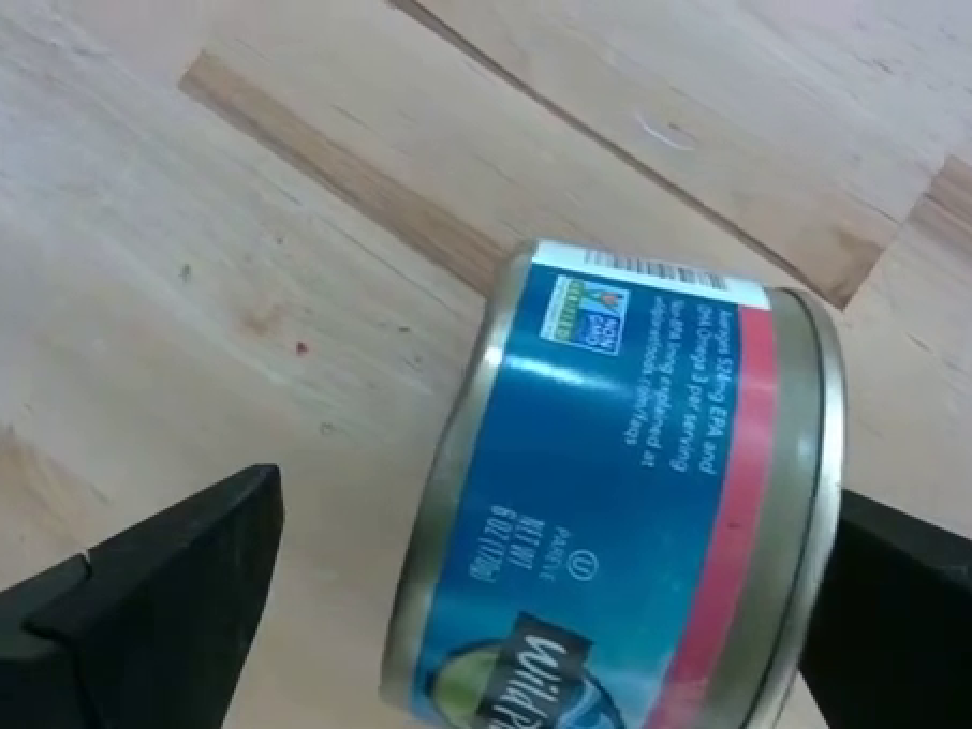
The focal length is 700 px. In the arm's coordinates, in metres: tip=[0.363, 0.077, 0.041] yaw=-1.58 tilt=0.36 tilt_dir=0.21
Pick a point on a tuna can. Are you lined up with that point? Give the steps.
Tuna can: pixel (638, 515)
Spot straight below the gripper: (527, 500)
Offset right in the picture ~ 0.012 m
Offset up in the picture ~ 0.003 m
Picture right, in the arm's axes = (cos(yaw), sin(yaw)) = (cos(-1.58), sin(-1.58)) = (-0.009, -1.000)
Picture up, in the arm's axes = (-sin(yaw), cos(yaw)) = (1.000, -0.009)
Move = offset right * picture right + offset up * picture up = 0.012 * (-0.009, -1.000) + 0.003 * (1.000, -0.009) = (0.003, -0.012) m
New position = tip + move = (0.363, 0.077) + (0.003, -0.012) = (0.366, 0.065) m
Distance to move = sqrt(0.003**2 + (-0.012)**2) = 0.012 m
Lined up (within 0.02 m)? 0.012 < 0.02, so yes
